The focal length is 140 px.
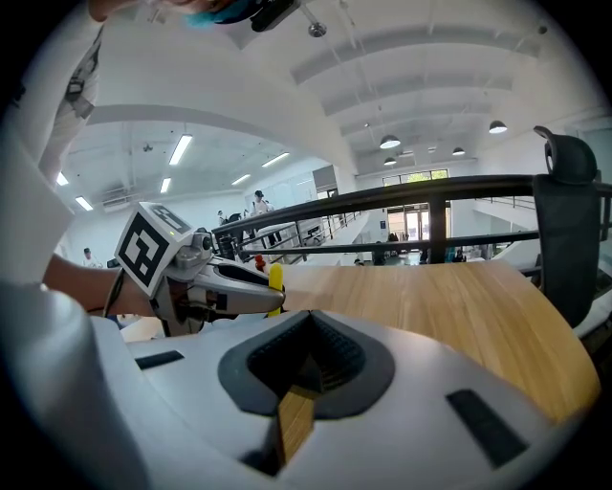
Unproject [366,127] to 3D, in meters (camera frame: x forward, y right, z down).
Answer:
(4.125, 2.017, -3.986)

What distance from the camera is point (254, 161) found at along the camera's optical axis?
570.3 cm

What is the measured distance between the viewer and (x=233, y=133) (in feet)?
11.329

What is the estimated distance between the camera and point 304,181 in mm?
5409

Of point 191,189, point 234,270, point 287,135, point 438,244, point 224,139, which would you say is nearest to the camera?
point 234,270

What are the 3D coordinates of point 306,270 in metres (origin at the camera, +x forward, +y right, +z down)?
(0.589, -0.012, 0.122)

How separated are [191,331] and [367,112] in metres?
5.524

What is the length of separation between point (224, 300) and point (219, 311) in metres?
0.015

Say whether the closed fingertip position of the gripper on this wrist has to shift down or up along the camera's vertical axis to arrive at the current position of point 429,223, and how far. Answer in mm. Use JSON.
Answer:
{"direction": "up", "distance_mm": 119}

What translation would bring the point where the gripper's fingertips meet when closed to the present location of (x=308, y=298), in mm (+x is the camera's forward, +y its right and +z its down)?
(294, 4, 112)

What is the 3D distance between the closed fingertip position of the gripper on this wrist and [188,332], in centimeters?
15.8

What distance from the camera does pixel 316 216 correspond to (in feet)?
2.207

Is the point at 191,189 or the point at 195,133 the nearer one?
the point at 195,133

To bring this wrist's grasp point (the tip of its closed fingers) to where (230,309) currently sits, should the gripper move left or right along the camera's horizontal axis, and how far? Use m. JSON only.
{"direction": "left", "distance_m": 0.073}

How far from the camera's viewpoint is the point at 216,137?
129.52 inches

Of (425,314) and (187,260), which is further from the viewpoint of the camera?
(425,314)

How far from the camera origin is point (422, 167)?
4.792m

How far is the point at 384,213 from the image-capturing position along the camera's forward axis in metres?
6.679

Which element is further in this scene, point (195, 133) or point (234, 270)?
point (195, 133)

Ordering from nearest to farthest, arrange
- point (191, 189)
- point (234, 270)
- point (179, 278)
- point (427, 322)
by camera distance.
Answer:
point (179, 278), point (234, 270), point (427, 322), point (191, 189)

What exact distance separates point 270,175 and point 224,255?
6105 millimetres

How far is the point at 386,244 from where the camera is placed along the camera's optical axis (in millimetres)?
571

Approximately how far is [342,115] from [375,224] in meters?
5.064

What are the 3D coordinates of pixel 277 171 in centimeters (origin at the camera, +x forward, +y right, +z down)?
(569.4, -133.5, -292.3)

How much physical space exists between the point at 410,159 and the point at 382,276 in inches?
276.84

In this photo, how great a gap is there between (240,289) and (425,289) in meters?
0.401

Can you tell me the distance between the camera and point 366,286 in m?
0.383
